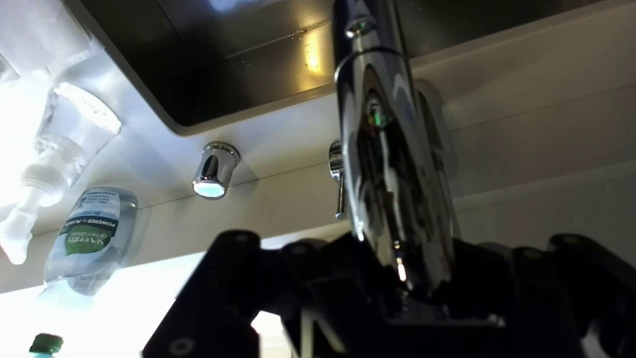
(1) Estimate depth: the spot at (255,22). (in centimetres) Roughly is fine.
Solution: Approximately 59 cm
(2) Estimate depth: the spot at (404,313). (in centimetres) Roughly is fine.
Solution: Approximately 12 cm
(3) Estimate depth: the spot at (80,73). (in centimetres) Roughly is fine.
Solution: Approximately 44 cm
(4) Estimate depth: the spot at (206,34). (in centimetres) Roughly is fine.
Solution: Approximately 60 cm
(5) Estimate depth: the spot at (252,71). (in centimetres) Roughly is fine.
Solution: Approximately 59 cm
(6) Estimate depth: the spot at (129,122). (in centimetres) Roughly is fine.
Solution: Approximately 49 cm
